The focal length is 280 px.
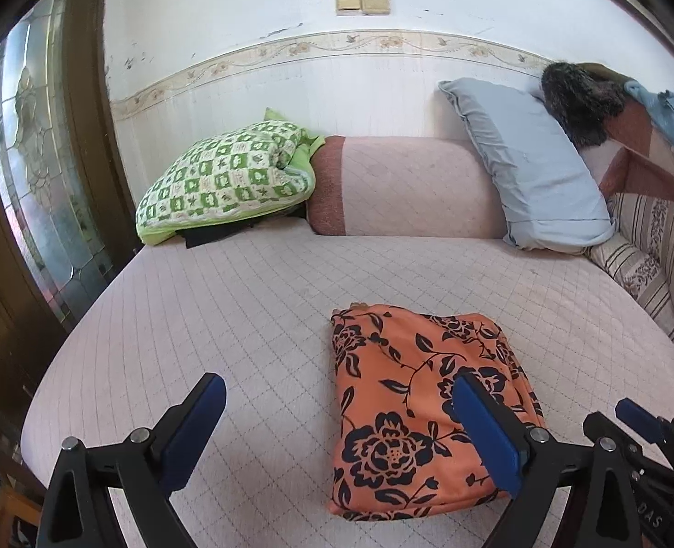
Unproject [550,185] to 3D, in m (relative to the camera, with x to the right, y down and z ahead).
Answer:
(0.515, -0.226, 0.517)

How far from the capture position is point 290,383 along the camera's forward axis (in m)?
0.35

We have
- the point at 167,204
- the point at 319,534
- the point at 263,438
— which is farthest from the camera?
the point at 167,204

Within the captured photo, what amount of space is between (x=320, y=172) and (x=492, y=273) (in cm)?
49.1

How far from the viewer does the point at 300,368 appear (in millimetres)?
369

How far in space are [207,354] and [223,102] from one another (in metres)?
0.96

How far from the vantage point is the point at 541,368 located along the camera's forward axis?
0.32 m

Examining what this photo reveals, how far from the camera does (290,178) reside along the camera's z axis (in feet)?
2.04

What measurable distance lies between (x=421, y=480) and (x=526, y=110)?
923 mm

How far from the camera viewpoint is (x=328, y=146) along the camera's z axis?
76.2cm

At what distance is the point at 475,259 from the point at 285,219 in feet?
1.71

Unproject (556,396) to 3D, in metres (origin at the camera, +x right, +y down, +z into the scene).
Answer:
(0.300, 0.160, 0.269)

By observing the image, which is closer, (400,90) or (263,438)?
(263,438)

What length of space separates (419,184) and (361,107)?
406 millimetres

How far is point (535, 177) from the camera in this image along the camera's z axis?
1.720 feet

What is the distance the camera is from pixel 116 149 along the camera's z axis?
0.88 meters

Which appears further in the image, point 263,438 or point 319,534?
point 263,438

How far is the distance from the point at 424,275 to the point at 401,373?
11.94 inches

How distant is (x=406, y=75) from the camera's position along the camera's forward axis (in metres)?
0.76

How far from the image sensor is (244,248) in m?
0.66

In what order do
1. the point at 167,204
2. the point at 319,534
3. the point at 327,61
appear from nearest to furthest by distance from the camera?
the point at 319,534 → the point at 167,204 → the point at 327,61

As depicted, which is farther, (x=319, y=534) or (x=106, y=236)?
(x=106, y=236)

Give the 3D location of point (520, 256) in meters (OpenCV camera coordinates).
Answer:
(0.446, -0.049, 0.584)
